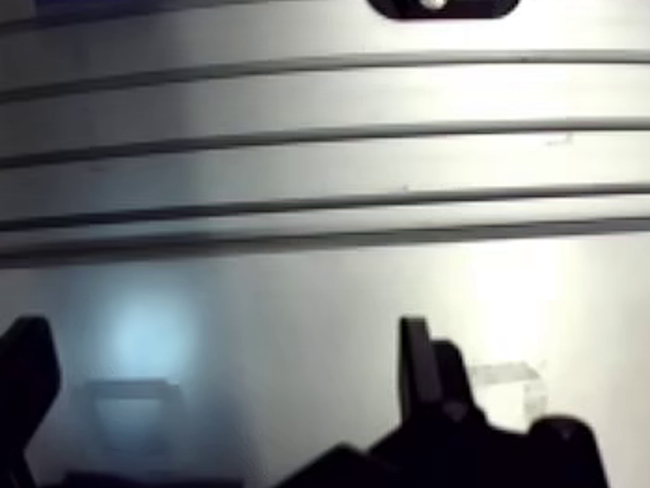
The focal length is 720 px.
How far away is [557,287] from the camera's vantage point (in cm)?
52.6

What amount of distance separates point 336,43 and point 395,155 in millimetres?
89

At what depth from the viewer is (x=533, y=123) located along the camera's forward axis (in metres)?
0.489

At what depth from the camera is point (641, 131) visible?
48.6 cm

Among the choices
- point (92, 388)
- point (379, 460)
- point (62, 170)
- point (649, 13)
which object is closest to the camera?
point (379, 460)

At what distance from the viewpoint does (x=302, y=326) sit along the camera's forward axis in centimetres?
53.9

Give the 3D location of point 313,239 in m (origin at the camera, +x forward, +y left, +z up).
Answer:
(0.521, 0.008, 0.003)

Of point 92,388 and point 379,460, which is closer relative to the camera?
point 379,460

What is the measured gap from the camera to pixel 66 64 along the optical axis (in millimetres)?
470

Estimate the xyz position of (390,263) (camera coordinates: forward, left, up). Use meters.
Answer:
(0.518, -0.047, -0.014)

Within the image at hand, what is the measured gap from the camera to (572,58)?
0.471 m

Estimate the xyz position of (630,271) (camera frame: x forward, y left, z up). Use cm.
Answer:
(51.9, -23.7, -2.1)

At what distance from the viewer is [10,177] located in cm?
50.3

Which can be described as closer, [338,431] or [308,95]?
[308,95]

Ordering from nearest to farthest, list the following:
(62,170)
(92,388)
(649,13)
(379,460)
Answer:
(379,460)
(649,13)
(62,170)
(92,388)

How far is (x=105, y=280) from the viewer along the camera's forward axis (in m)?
0.522

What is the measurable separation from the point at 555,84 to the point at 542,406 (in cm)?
26.6

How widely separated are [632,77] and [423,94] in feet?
0.505

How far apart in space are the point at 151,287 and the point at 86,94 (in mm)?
151

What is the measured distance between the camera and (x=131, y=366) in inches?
21.69

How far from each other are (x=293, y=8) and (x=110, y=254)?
22.5 cm

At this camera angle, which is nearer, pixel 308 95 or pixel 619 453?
pixel 308 95

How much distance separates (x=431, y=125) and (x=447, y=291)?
0.124 meters
